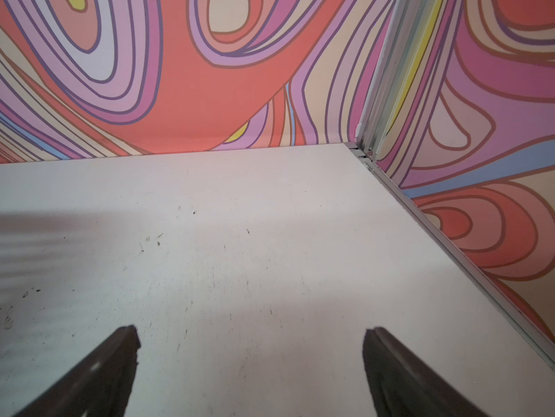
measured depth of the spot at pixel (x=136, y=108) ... 14 inches
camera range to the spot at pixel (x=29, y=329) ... 6 inches
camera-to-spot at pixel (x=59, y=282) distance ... 7 inches
